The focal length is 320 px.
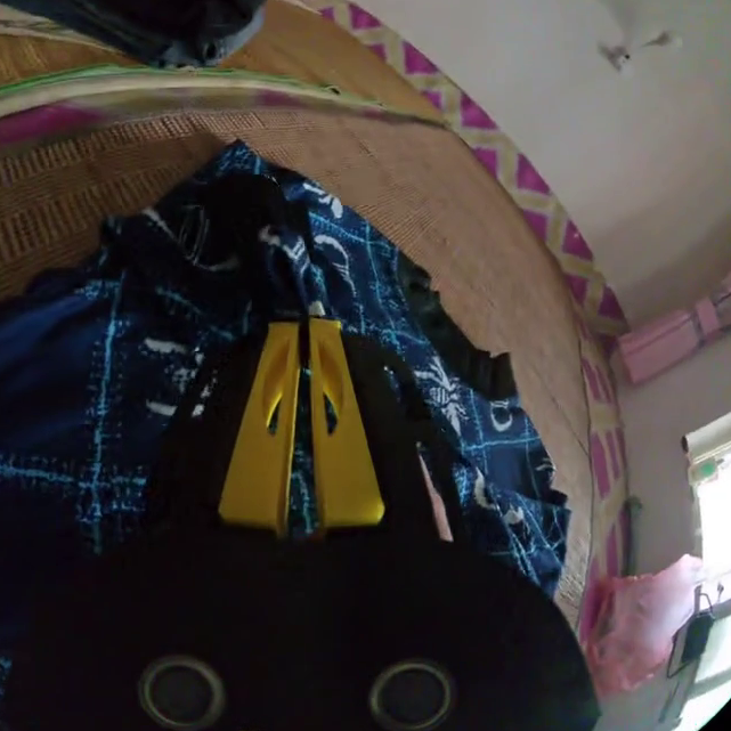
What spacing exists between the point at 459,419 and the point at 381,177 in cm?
44.9

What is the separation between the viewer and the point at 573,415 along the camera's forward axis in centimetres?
75.1

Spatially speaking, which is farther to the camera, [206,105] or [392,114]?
[392,114]

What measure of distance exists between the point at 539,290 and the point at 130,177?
1.133 meters

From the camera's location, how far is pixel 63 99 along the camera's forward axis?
0.163 m

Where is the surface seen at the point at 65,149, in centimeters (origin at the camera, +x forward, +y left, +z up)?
(16.7, 27.8, 19.9)

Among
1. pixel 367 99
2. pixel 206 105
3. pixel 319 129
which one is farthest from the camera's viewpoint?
pixel 367 99

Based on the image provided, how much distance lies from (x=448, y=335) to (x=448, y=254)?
22.0cm

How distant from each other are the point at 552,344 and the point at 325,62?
3.441 feet

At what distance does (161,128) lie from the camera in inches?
9.80

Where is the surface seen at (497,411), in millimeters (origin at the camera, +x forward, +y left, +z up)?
(470, -200, -71)

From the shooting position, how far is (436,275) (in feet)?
1.709

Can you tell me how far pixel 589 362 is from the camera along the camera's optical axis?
113.6cm

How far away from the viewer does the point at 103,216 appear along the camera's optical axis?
0.188 m

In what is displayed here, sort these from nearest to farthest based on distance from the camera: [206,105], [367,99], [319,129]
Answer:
[206,105] < [319,129] < [367,99]

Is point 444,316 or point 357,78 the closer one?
point 444,316

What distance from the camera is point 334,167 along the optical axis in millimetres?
449

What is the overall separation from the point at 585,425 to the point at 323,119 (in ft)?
3.256

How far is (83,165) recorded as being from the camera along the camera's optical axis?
0.180 m

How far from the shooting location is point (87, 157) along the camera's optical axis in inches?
7.20

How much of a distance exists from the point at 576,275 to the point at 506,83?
1.125 meters

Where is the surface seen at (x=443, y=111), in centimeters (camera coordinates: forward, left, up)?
(142.9, -49.7, 138.2)

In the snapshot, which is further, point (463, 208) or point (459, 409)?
point (463, 208)
